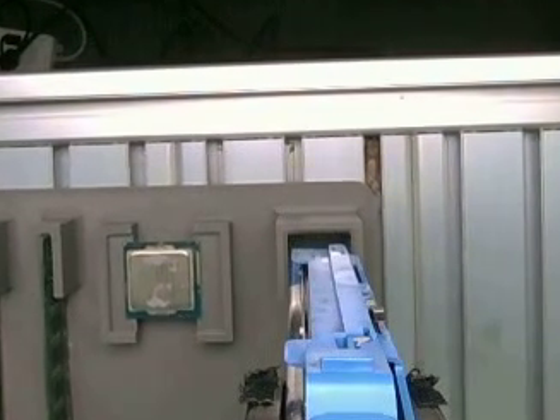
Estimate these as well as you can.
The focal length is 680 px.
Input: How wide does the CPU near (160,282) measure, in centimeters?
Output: roughly 3.6 cm
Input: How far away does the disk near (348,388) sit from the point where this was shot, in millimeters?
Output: roughly 125 mm
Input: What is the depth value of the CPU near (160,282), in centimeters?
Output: roughly 32.6 cm
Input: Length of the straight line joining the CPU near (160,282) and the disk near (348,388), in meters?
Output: roughly 0.215 m
